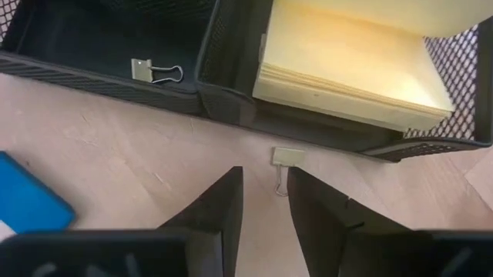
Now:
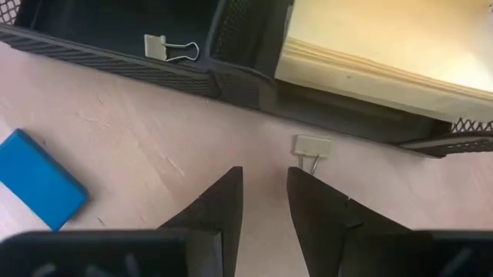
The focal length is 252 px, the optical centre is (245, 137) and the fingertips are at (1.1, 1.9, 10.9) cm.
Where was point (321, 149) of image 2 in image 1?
[296, 159]
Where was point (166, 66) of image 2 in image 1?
[154, 88]
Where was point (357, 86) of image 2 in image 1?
[323, 103]
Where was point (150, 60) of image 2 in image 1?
[138, 82]
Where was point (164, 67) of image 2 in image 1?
[152, 88]
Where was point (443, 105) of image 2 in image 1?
[393, 117]
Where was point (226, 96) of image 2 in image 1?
[210, 114]
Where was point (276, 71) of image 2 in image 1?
[253, 91]
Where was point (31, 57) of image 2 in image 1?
[16, 80]
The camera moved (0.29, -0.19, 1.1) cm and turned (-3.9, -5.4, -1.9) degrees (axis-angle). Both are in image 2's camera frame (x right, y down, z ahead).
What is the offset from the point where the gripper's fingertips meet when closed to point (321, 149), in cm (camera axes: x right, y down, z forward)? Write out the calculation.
Match in image 1: (296, 159)
Lens distortion: small
Without the rotation = (296, 159) rotated by (3.9, 5.4, 1.9) degrees = (321, 144)
Disparity in y = 144 - 149 = -5 px, too small to triangulate
Depth ≈ 11.7 cm
Right of the camera = (x - centre x) * depth / focal length = (321 - 245) * 11.7 / 252 = 3.5 cm
Down from the camera = (y - centre y) * depth / focal length = (149 - 137) * 11.7 / 252 = 0.6 cm
Offset = (right, down, depth) - fingertips = (3.5, 0.6, 11.7) - (1.1, 1.9, 10.9) = (2.4, -1.3, 0.8) cm
Between the fingers? maybe
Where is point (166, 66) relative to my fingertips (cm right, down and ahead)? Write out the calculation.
Match in image 1: (154, 88)
Lens distortion: small
Without the rotation = (154, 88) rotated by (3.9, 5.4, 1.9) degrees = (181, 69)
Disparity in x = 181 - 166 = 15 px
Pixels from centre = 181 - 245 = -64 px
Depth = (focal length * move right - pixels from centre * move ahead) / disparity = (252 * 0.29 - (-64) * 1.1) / 15 = (73.08 - (-70.4)) / 15 = 143.48 / 15 = 9.6 cm
Right of the camera = (x - centre x) * depth / focal length = (166 - 245) * 9.6 / 252 = -3.0 cm
Down from the camera = (y - centre y) * depth / focal length = (66 - 137) * 9.6 / 252 = -2.7 cm
Offset = (right, down, depth) - fingertips = (-3.0, -2.7, 9.6) - (1.1, 1.9, 10.9) = (-4.1, -4.6, -1.3) cm
Between the fingers? no
